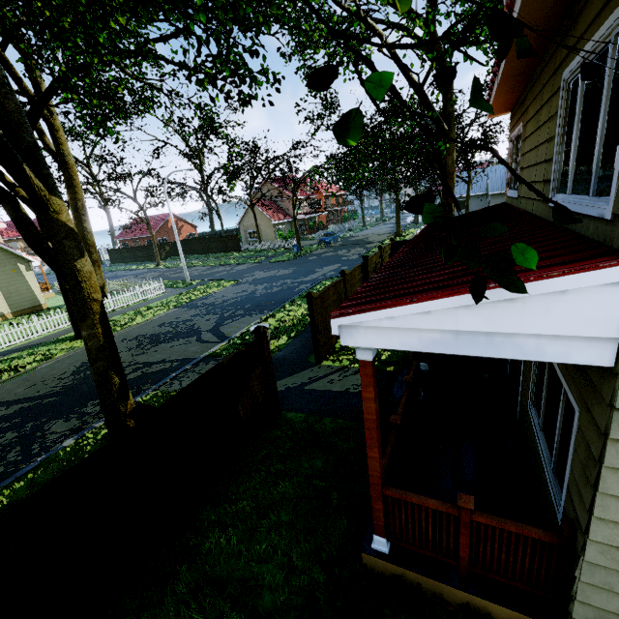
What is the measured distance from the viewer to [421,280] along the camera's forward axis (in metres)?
3.05

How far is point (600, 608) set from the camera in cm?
268

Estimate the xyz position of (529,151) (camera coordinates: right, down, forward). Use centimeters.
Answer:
(377, -271, 530)

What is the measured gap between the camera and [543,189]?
4.24m

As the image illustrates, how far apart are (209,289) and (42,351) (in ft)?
33.4

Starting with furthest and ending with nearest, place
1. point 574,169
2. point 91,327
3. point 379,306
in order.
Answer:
point 91,327, point 574,169, point 379,306

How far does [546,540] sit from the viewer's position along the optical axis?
286 centimetres

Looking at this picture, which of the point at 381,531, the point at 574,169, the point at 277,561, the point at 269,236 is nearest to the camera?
the point at 574,169

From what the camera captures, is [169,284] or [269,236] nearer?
[169,284]

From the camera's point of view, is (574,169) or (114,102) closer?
(574,169)

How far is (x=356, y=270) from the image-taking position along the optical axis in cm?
1248

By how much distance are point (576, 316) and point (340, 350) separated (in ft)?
26.8

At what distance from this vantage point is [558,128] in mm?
3562

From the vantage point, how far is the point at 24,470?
22.4 ft

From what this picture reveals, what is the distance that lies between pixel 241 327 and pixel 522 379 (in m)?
11.0

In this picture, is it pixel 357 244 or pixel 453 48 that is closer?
pixel 453 48

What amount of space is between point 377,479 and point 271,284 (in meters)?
18.7

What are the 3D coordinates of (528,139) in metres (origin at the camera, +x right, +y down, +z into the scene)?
(3.82, -2.96, 5.39)

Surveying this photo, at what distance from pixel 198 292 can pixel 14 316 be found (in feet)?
41.2

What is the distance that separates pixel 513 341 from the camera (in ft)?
7.53

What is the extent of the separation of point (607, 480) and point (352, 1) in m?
10.2

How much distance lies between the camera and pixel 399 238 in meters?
35.0

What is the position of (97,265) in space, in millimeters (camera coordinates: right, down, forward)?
(-15702, -3255, 22891)
